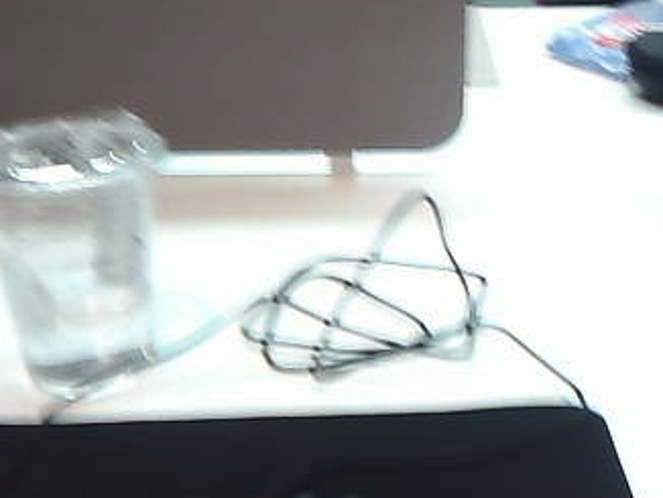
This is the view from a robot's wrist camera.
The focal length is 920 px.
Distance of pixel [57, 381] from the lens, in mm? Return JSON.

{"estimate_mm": 495}

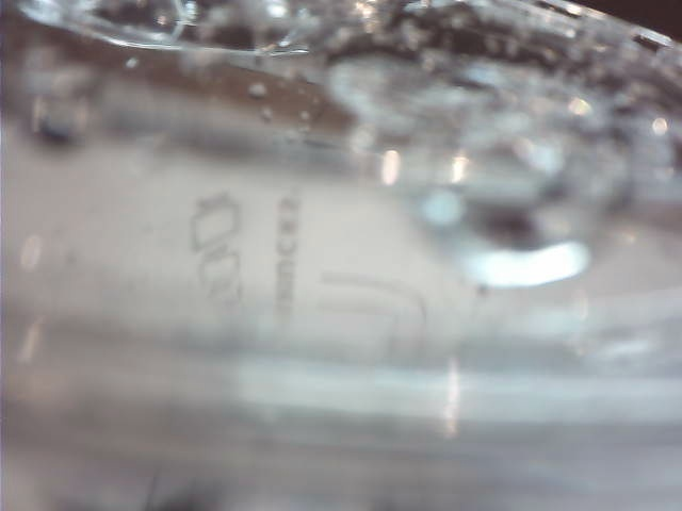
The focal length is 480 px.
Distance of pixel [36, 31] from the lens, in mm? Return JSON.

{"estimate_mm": 393}

